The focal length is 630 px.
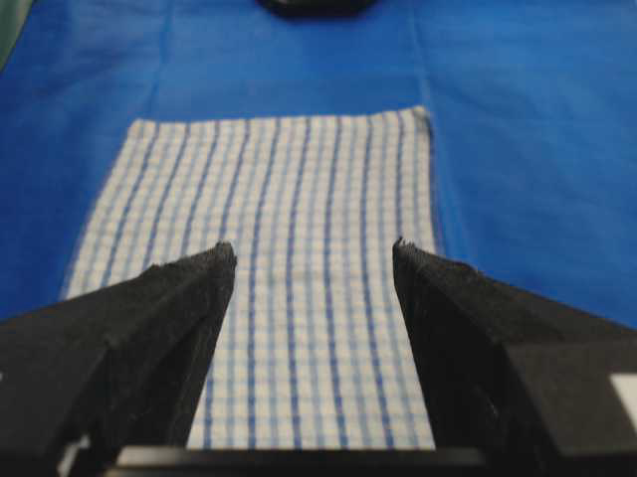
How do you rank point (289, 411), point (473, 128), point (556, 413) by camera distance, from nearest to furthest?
point (556, 413) → point (289, 411) → point (473, 128)

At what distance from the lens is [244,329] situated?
431 mm

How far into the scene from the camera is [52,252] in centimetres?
48.8

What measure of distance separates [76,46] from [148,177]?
24.0cm

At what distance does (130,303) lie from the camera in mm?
112

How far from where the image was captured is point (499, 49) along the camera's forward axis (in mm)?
640

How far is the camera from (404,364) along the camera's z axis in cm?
40.5

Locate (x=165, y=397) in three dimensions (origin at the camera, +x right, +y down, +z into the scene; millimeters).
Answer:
(-29, 33, 130)

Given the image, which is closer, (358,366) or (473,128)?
(358,366)

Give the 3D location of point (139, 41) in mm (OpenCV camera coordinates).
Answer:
(-181, -209, 682)

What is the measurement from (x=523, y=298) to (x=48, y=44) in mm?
694

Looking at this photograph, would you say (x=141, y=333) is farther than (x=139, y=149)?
No

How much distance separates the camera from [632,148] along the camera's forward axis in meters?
0.532

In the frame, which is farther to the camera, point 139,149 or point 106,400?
point 139,149

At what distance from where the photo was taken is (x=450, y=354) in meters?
0.120

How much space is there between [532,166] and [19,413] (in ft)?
1.628

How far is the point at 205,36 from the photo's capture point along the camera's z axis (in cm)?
68.2

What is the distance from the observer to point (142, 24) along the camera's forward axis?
0.703m

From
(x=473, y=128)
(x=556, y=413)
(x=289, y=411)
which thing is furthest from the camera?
(x=473, y=128)

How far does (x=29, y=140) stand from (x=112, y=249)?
0.571 ft

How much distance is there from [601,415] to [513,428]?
0.041 ft

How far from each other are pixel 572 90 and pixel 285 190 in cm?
29.2

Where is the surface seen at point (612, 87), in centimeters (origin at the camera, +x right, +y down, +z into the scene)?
(28.5, -13.7, 58.9)
